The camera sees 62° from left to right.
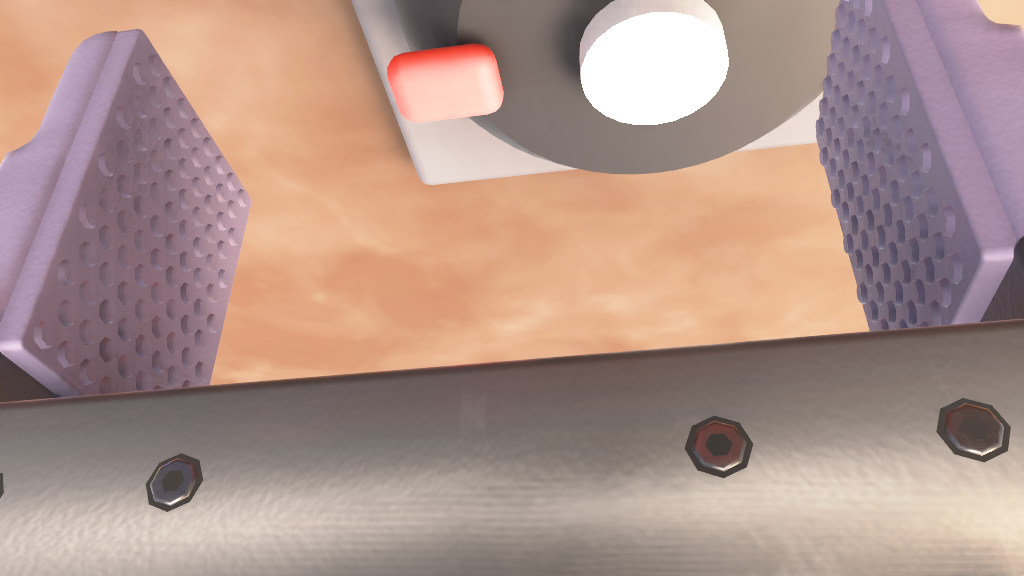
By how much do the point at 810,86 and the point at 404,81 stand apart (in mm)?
83

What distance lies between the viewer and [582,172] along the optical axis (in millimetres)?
252

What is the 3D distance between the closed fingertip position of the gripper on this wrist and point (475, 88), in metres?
0.040

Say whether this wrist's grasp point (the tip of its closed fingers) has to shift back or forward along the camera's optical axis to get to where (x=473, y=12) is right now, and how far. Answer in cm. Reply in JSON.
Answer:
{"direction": "forward", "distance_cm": 3.3}

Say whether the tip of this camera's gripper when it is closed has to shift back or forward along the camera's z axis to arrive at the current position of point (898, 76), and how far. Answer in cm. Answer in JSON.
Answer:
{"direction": "back", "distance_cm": 3.3}

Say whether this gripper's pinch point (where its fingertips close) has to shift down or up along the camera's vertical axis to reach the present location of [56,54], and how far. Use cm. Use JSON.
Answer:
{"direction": "up", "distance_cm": 2.9}

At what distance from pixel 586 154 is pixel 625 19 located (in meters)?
0.044

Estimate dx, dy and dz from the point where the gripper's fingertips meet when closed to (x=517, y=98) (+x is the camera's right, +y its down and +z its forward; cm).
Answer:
(0.3, -0.9, 5.1)

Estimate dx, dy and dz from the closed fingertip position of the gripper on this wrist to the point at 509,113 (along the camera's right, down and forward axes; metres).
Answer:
(0.001, -0.007, 0.055)

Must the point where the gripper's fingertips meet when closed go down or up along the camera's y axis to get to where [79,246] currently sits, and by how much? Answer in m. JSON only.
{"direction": "down", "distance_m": 0.026}

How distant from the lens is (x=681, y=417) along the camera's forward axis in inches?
2.55

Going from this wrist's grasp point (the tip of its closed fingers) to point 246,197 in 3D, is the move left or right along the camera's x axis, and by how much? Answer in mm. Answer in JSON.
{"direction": "left", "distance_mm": 44}

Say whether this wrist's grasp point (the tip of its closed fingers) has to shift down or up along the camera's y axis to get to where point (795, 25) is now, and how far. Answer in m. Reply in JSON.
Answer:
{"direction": "up", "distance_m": 0.020}

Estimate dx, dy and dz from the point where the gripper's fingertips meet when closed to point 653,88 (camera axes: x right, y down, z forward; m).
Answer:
(0.028, -0.007, 0.034)

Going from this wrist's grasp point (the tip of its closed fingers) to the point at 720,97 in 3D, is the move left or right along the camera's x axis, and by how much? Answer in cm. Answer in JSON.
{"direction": "right", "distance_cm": 4.5}

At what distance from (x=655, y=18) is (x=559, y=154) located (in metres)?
0.047

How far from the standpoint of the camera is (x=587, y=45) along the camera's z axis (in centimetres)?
16.0

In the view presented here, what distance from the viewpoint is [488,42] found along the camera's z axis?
16.7cm

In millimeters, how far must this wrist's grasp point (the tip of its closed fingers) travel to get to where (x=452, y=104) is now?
44

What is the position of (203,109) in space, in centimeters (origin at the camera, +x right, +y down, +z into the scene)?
(-8.4, -4.8, 23.1)
